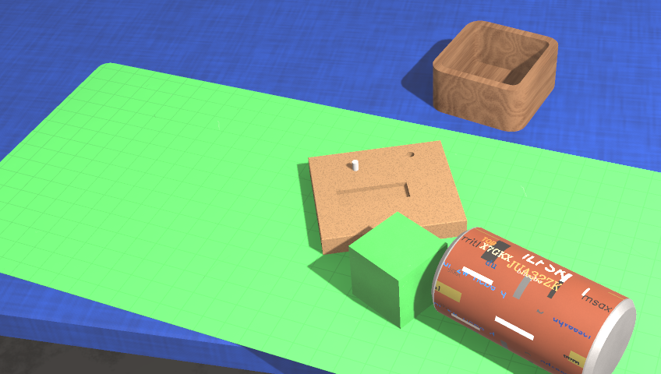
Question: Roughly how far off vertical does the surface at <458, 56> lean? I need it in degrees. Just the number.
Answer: 0

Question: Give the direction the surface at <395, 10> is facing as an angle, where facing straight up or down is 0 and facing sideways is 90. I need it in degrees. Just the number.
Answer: 0

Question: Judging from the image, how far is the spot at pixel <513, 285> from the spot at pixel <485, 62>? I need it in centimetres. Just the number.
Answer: 35

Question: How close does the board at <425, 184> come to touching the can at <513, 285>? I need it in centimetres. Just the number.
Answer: 5

